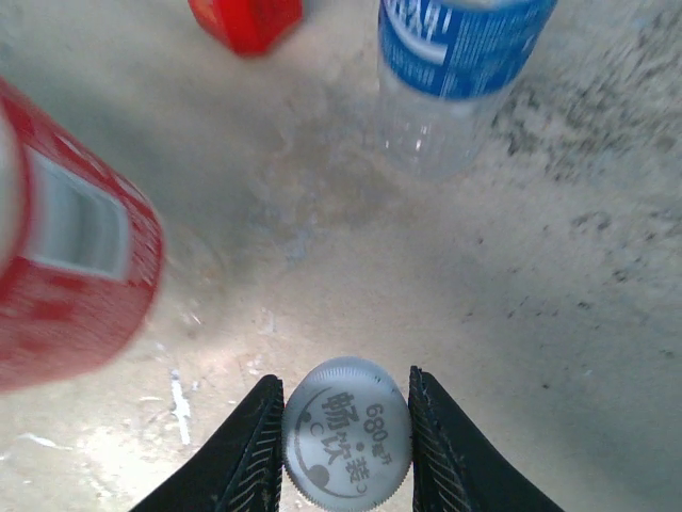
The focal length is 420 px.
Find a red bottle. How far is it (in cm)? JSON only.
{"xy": [249, 26], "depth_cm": 24.5}
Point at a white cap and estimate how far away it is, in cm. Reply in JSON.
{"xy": [346, 429], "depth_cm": 8.7}
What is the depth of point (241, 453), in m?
0.06
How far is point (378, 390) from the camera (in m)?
0.09
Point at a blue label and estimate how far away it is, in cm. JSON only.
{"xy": [453, 52], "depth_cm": 14.6}
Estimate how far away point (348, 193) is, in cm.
24.3
